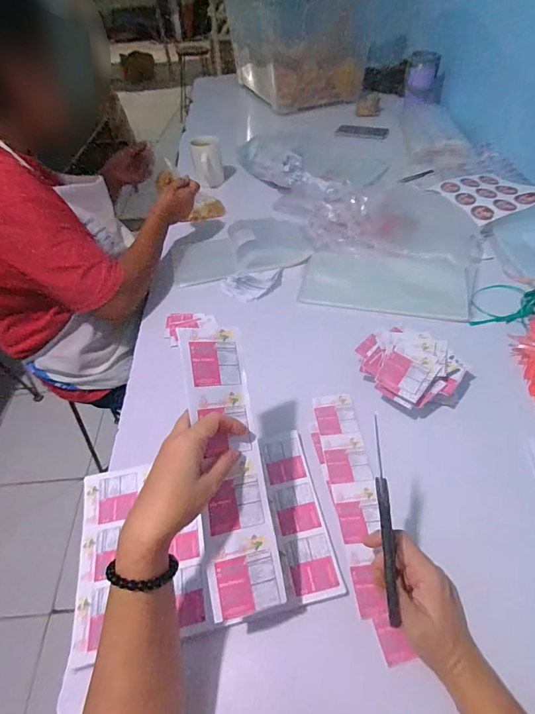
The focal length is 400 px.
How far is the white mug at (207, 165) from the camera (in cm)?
109.4
